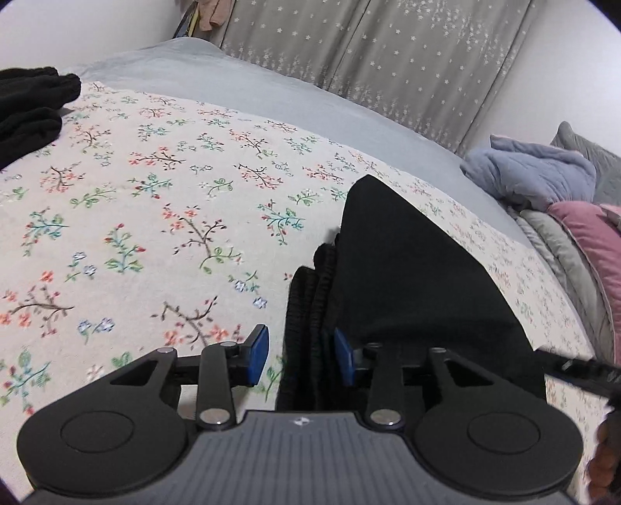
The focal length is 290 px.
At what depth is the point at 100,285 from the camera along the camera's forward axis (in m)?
0.148

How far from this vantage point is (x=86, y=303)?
0.447 feet

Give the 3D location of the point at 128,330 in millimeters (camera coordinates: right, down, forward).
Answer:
(-95, 36, 138)

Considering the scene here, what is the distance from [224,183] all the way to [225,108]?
253mm

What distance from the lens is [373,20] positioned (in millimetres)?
1449

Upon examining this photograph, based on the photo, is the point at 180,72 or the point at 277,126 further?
the point at 180,72

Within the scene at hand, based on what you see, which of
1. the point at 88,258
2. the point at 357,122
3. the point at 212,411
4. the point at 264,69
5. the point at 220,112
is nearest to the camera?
the point at 212,411

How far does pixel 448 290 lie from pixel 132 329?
210mm

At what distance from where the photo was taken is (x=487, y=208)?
68.0 cm

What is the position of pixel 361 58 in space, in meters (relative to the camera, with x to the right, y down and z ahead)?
(0.425, -1.471, 1.654)

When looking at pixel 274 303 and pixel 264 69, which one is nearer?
pixel 274 303

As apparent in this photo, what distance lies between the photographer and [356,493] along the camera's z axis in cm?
3.8

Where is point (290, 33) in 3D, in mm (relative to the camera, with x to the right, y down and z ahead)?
(-75, -1634, 1574)

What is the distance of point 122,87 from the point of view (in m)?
0.403

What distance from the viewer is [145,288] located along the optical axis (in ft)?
0.529

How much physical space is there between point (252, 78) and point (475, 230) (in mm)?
737

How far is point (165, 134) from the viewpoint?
0.298 m

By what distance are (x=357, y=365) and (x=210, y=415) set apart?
6.3 centimetres

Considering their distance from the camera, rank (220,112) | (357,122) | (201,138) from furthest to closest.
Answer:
(357,122) > (220,112) > (201,138)

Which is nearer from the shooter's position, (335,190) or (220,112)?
(335,190)

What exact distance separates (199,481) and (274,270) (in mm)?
176

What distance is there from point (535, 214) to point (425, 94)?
5.193 feet

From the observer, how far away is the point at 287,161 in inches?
13.80
